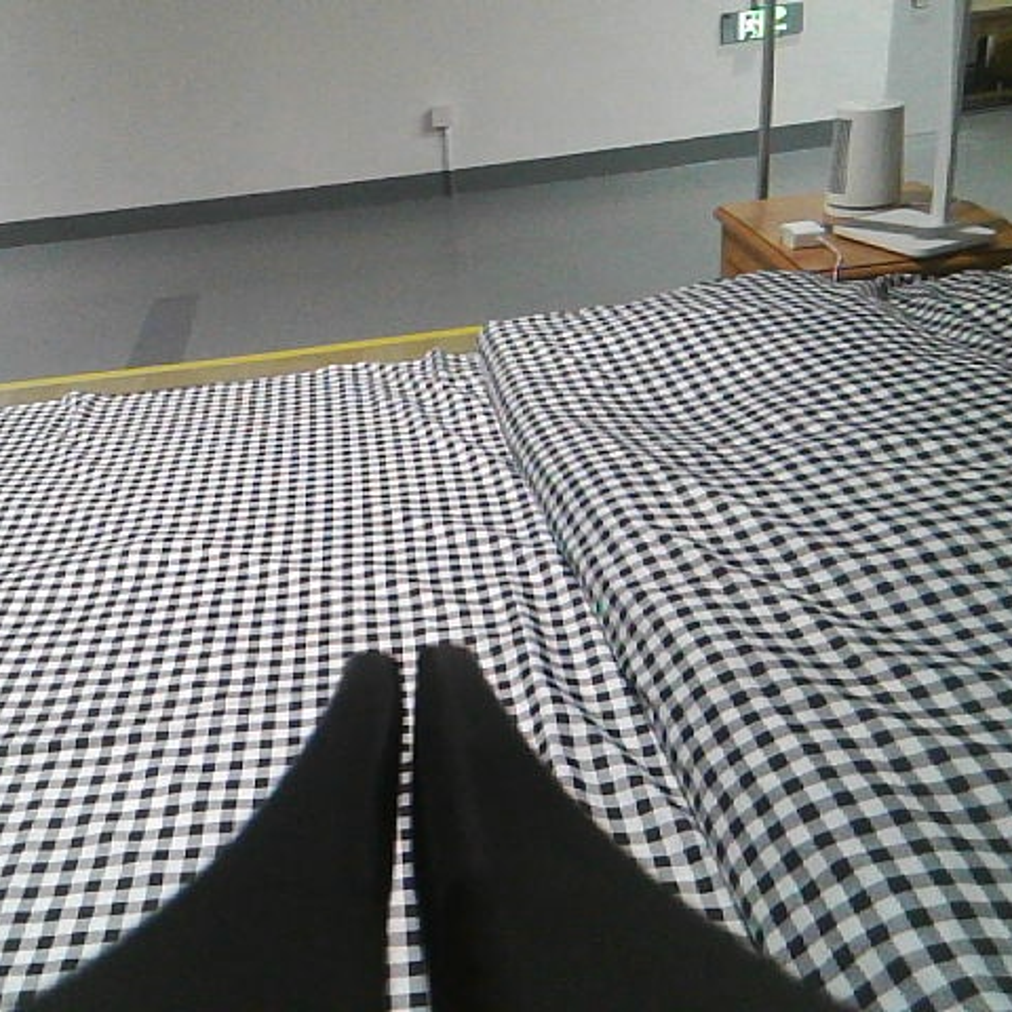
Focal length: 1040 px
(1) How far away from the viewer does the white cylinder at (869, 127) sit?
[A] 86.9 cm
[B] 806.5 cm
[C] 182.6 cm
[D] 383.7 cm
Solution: [C]
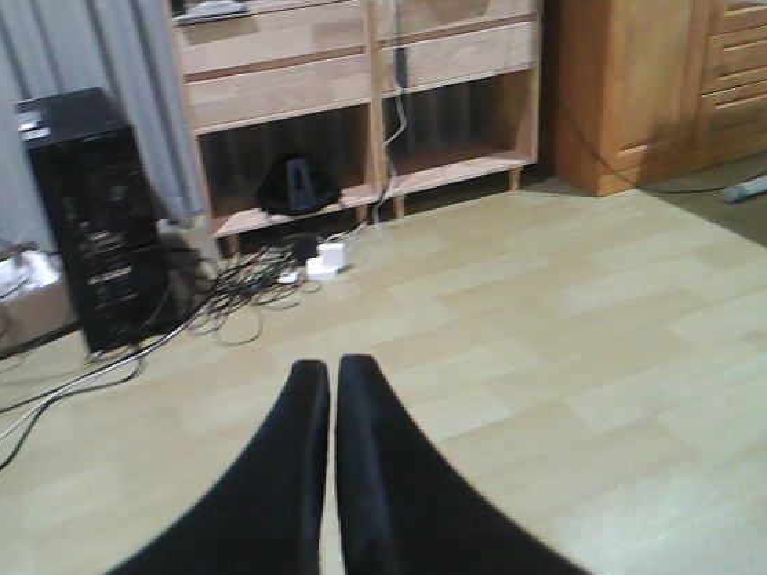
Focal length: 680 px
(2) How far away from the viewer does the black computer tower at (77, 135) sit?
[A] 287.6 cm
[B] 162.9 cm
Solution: [B]
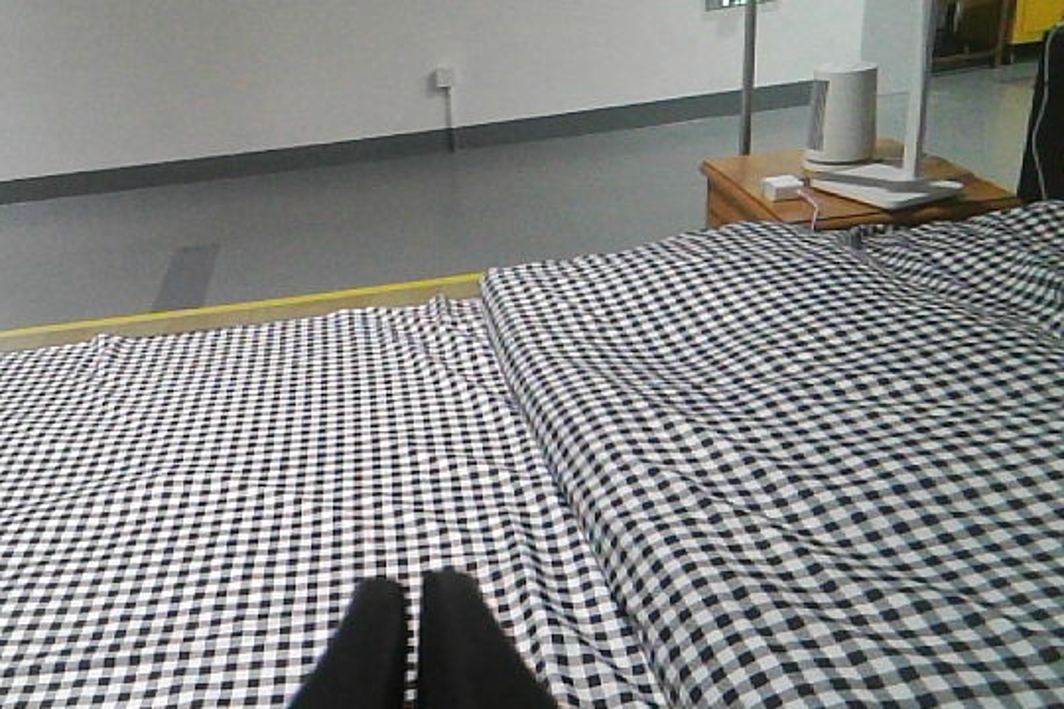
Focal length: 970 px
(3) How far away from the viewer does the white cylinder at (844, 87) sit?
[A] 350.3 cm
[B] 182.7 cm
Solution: [B]
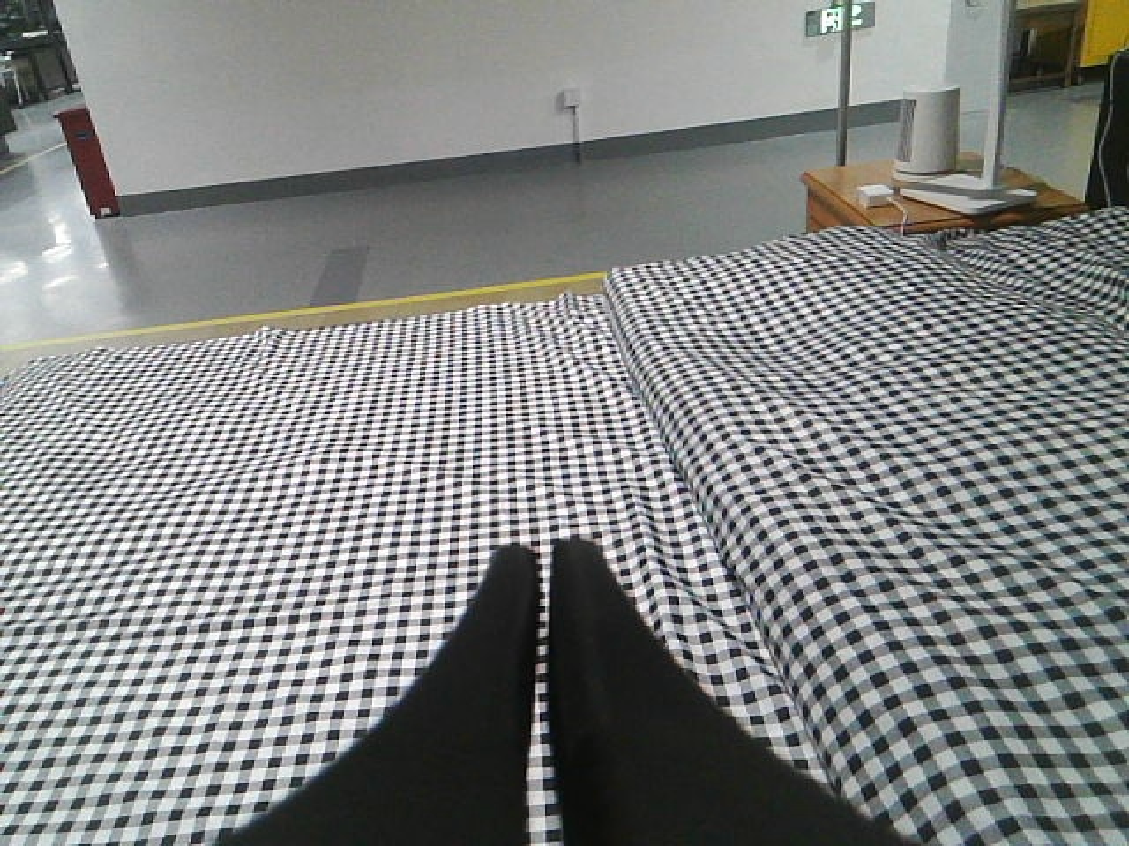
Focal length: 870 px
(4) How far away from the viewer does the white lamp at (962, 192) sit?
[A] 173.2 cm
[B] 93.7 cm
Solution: [A]
